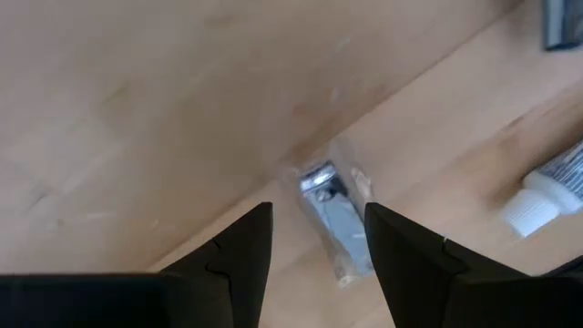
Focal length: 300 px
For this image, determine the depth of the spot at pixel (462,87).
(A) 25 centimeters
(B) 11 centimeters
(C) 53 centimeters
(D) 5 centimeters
B
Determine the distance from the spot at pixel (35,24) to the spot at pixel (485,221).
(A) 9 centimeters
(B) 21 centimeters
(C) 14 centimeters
B
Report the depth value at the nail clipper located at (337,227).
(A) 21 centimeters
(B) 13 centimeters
B
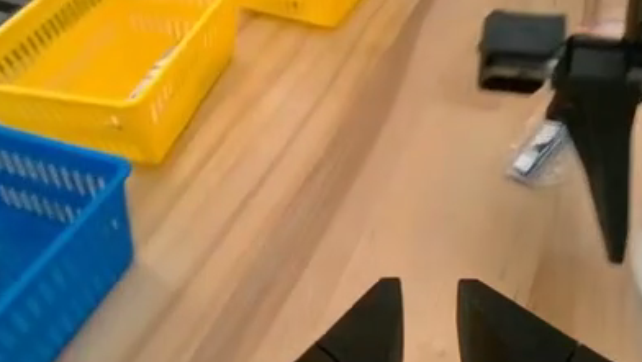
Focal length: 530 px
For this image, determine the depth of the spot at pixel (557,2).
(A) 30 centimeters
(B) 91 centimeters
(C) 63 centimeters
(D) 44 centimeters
D
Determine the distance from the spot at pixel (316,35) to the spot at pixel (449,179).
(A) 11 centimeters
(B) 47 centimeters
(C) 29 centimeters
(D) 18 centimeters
D
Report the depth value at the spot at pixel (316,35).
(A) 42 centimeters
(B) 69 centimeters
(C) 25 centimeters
A
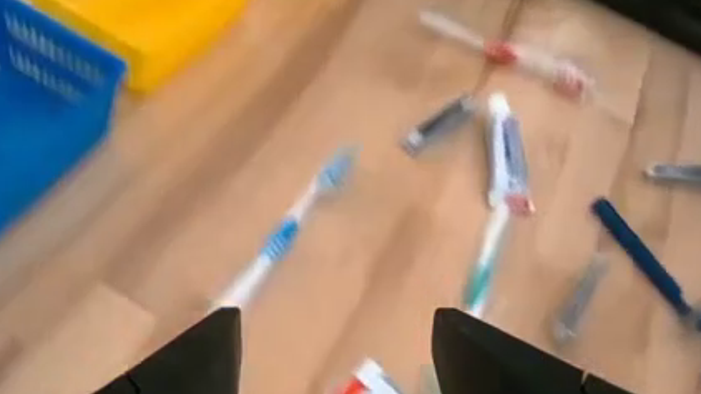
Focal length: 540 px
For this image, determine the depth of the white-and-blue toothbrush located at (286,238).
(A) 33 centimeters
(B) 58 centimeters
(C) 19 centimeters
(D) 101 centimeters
A
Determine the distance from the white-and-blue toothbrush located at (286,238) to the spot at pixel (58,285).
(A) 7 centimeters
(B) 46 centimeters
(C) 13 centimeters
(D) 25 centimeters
C
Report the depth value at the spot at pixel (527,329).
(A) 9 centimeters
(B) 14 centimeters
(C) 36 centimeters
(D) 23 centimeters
C
